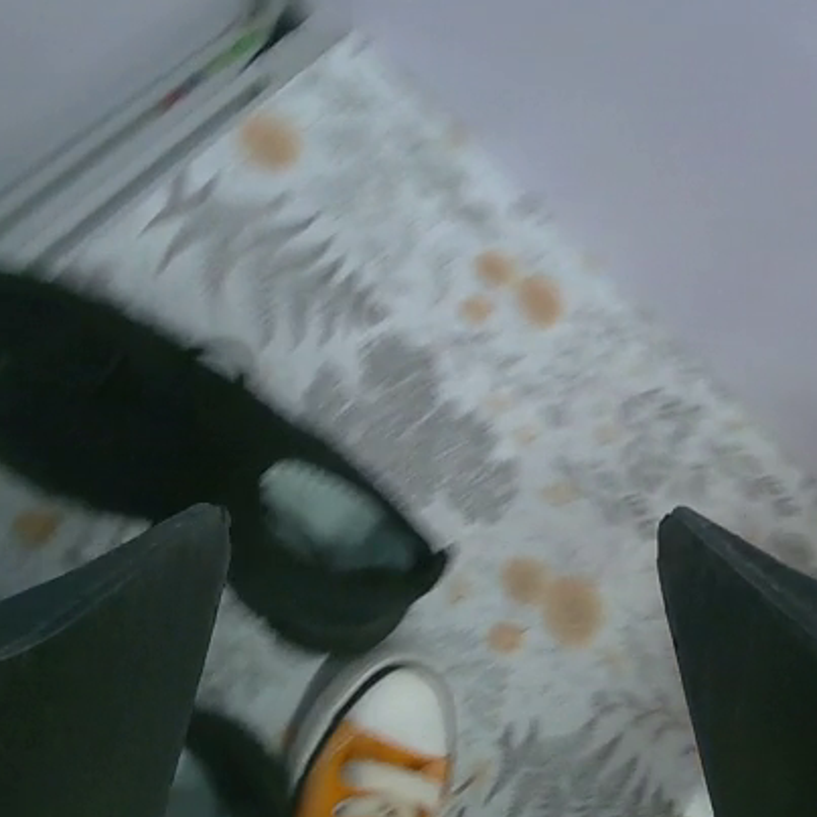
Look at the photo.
(1) If the image is covered over from the top downward, is the black shoe located at (100, 408) hidden before the orange shoe located at (369, 749)?
Solution: Yes.
(2) Pushing the orange shoe located at (369, 749) over toward the black shoe located at (100, 408): right or left, camera view?
Solution: Left.
(3) If the black shoe located at (100, 408) should be pushed toward the orange shoe located at (369, 749), do the fingers go on its right or left side in the camera image?
Solution: Left.
